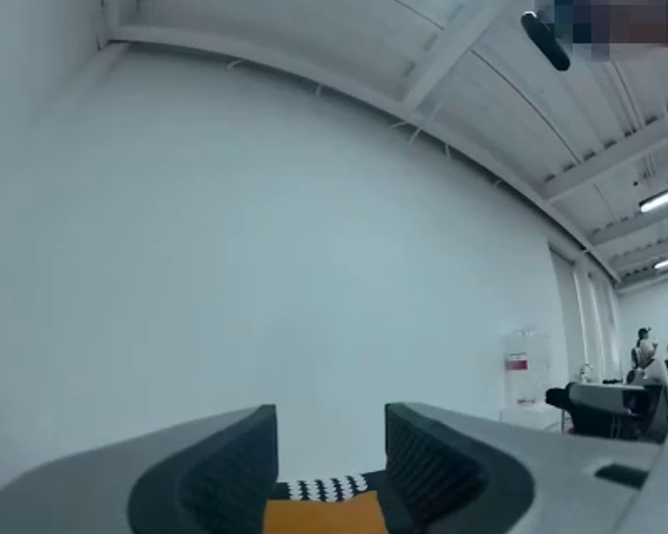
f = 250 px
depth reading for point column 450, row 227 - 1.6 m
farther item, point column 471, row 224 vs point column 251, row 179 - Point column 471, row 224
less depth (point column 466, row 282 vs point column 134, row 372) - Point column 134, row 372
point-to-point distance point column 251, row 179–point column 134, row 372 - 0.9 m
